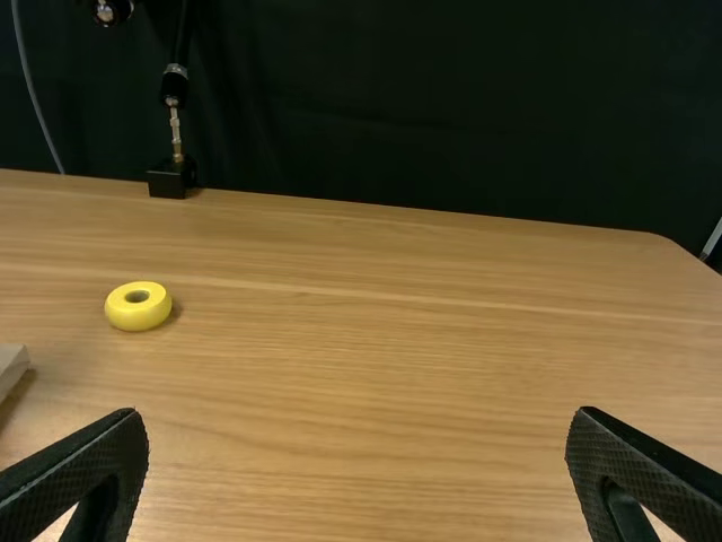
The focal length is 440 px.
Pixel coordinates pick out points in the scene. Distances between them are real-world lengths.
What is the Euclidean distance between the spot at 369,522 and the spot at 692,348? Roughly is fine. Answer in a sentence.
The distance separating the spot at 369,522 and the spot at 692,348 is roughly 14 inches.
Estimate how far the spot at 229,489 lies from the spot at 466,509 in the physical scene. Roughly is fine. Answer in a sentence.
A string stretched from the spot at 466,509 to the spot at 229,489 would measure 5 inches.
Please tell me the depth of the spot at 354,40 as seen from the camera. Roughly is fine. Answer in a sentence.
The distance from the camera to the spot at 354,40 is 24 inches.
